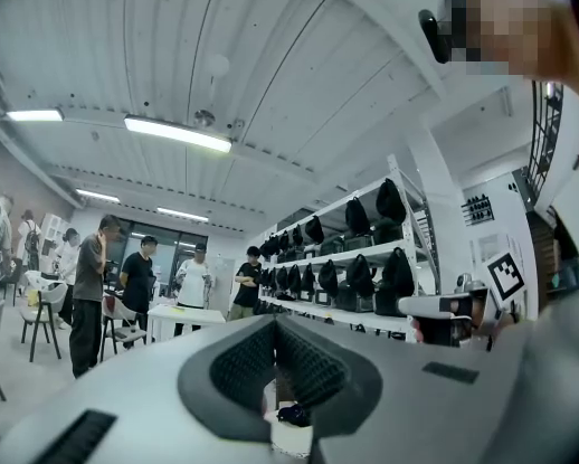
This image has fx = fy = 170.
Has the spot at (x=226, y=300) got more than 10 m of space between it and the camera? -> no
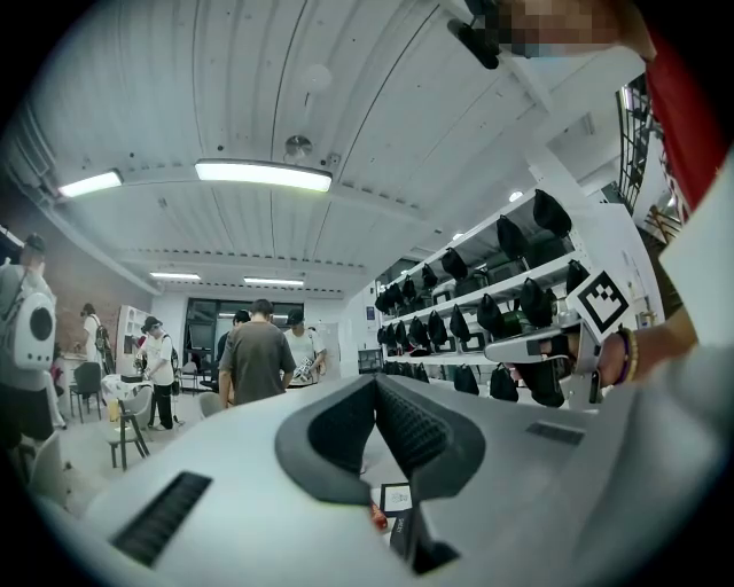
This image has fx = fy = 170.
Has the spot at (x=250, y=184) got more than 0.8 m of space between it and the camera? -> yes
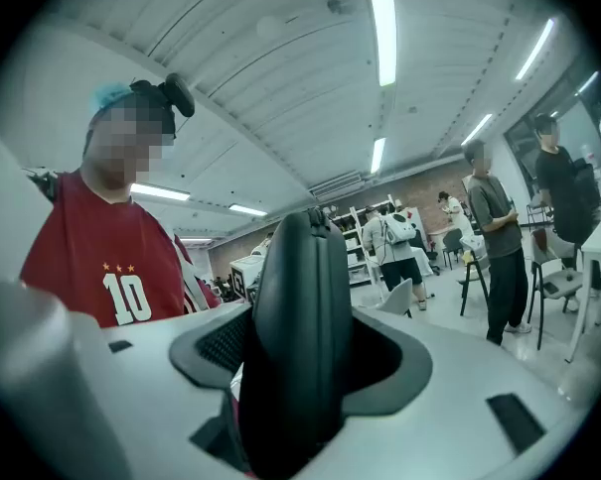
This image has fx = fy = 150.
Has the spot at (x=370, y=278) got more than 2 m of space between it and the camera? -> yes
